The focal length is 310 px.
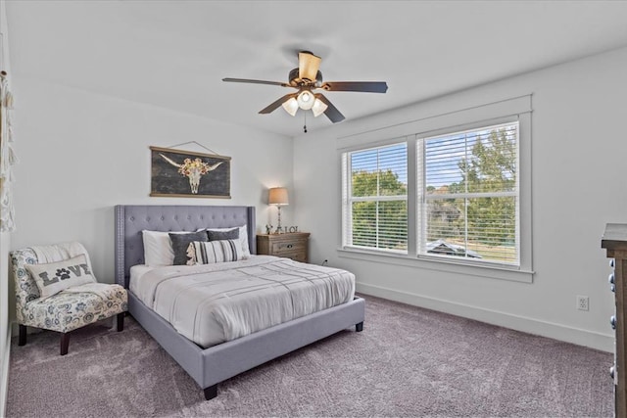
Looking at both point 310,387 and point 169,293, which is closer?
point 310,387

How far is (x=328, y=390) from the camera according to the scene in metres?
2.13

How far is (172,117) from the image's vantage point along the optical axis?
4109 mm

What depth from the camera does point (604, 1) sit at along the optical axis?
6.63ft

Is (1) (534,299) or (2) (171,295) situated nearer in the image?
(2) (171,295)

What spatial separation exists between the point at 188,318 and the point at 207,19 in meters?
2.11

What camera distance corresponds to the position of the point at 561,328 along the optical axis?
2865mm

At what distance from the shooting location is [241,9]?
208 centimetres

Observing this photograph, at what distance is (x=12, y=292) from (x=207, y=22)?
314 cm

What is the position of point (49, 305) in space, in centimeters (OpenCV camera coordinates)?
(-218, 80, 259)

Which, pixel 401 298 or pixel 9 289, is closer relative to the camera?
pixel 9 289

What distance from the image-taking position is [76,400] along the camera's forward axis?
2018 mm

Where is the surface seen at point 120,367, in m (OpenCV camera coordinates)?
(-1.48, 1.22, 2.42)

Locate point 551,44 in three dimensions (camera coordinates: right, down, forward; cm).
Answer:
(191, -132, 253)

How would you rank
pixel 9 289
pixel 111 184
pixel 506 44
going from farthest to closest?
1. pixel 111 184
2. pixel 9 289
3. pixel 506 44

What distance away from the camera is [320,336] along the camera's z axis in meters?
2.75

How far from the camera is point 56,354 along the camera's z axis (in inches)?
103

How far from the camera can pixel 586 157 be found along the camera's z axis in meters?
2.74

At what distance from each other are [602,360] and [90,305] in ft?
13.9

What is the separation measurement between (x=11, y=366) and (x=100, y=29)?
265 cm

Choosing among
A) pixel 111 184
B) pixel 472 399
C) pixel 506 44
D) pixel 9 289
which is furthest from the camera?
pixel 111 184

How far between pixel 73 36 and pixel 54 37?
158mm

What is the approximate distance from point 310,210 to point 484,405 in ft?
12.1
